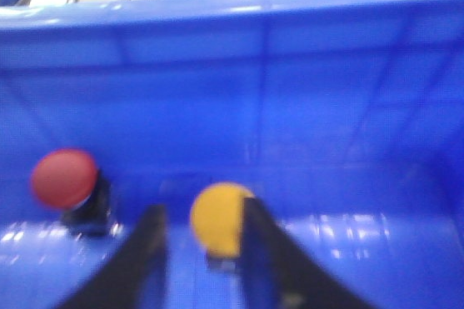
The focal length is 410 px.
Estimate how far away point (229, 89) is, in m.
0.22
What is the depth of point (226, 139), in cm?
26.7
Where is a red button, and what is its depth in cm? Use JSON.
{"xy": [65, 176], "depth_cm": 23.2}
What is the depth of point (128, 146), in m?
0.27
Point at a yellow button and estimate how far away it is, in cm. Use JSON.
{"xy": [217, 211], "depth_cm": 21.7}
